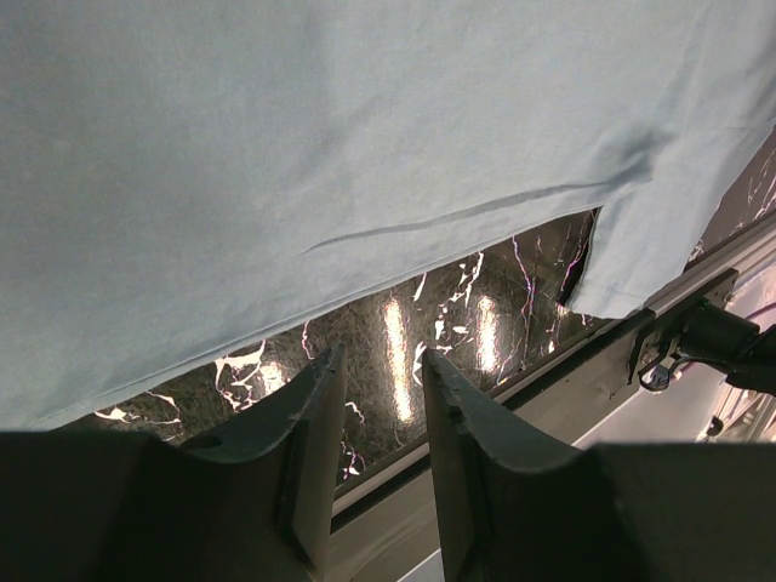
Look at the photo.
> Check whether the end effector's approach axis comes within 2 cm of the shirt near column 303, row 146.
1: Yes
2: No
2
> Tell me the gap between the fingertips and the metal rail near column 631, row 352.
1: 20.4 cm
2: 43.3 cm
3: 29.7 cm
2
> Quick check: fingertips to the shirt near column 303, row 146, along the approach axis, how far?
1: 17.0 cm
2: 8.8 cm
2
